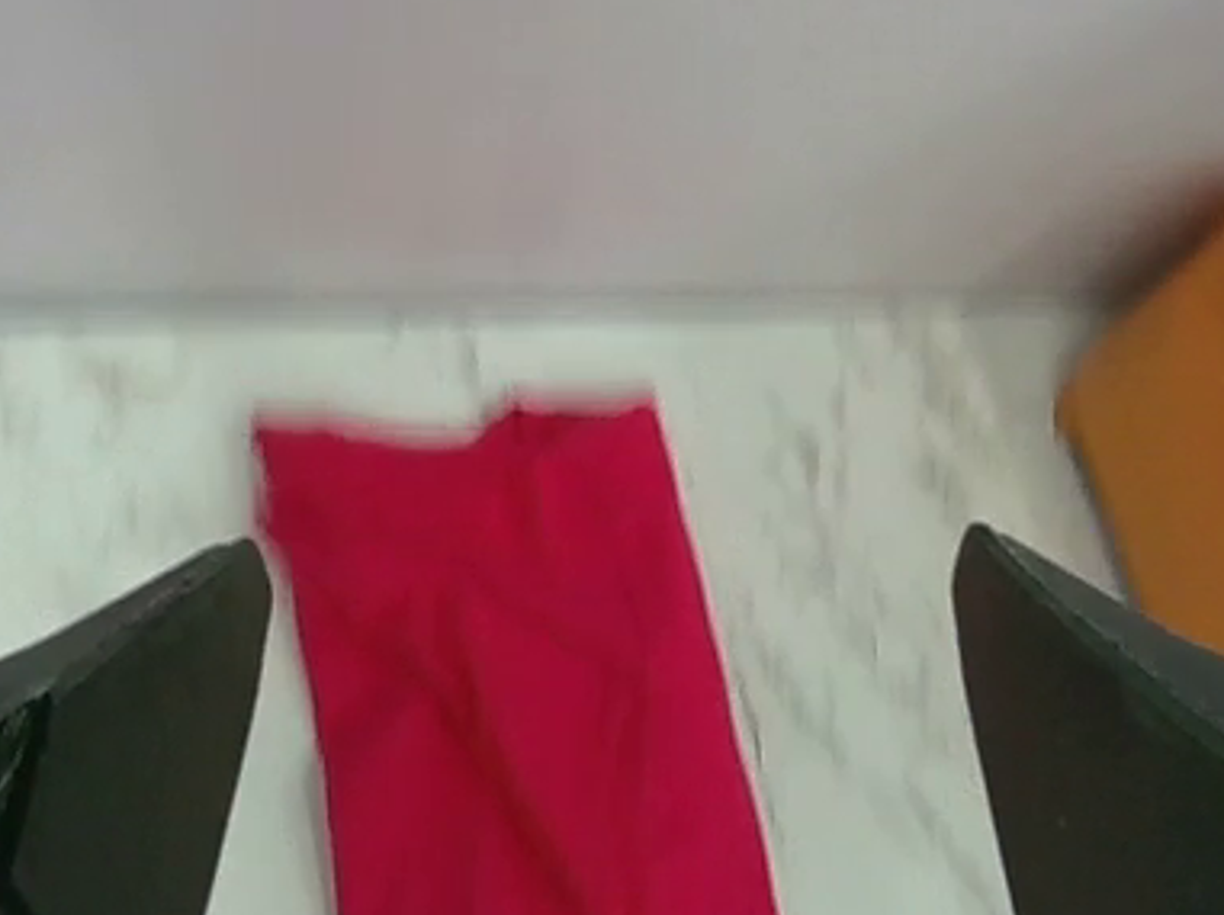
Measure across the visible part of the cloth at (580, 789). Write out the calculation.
Physical size ≈ 18.0 cm
Edges: (331, 835), (739, 761)
Size in the image = √((739 - 331)² + (835 - 761)²) = 415 px
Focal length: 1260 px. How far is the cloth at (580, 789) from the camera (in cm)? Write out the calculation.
Depth = focal length × physical size / size in the image = 1260 × 18.0 / 415 = 54.7 cm
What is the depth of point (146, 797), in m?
0.111
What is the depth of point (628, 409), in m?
0.628
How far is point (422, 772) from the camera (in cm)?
51.6
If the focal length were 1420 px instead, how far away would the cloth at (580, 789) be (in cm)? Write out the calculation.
Depth = focal length × physical size / size in the image = 1420 × 18.0 / 415 = 61.6 cm
